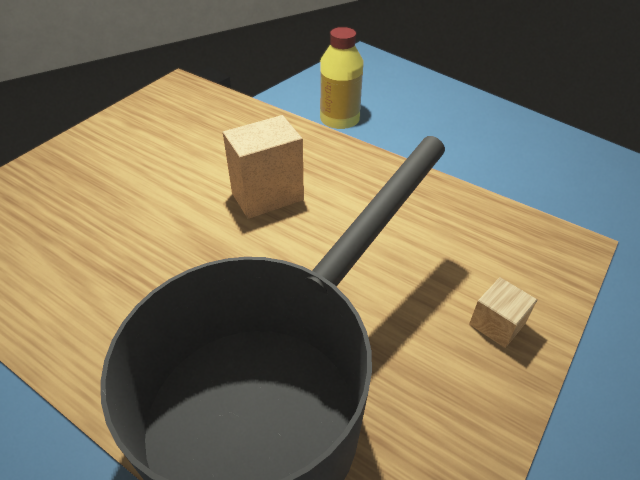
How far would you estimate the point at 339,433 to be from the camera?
0.39m

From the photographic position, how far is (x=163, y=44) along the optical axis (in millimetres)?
2805

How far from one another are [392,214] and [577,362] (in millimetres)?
204

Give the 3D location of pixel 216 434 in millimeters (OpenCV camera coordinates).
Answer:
(-78, 146, 387)

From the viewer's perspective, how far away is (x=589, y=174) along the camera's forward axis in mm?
613

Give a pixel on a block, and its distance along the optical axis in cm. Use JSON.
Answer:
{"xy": [502, 312], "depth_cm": 42.6}

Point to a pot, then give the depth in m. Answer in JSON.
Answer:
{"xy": [251, 361], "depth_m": 0.430}

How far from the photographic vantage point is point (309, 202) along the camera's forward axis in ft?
1.88

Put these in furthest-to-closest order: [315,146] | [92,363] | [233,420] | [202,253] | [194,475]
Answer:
[315,146]
[202,253]
[92,363]
[233,420]
[194,475]

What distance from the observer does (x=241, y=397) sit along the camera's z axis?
1.336 ft

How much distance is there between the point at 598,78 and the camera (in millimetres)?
2580

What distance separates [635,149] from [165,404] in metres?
2.34

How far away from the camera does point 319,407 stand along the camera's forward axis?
402mm

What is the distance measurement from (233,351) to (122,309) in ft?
0.38

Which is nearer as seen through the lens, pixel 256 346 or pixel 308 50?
pixel 256 346

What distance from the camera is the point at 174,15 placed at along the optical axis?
8.977ft

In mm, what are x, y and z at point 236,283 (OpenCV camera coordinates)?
(-65, 34, 404)

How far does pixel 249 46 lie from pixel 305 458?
273.1cm
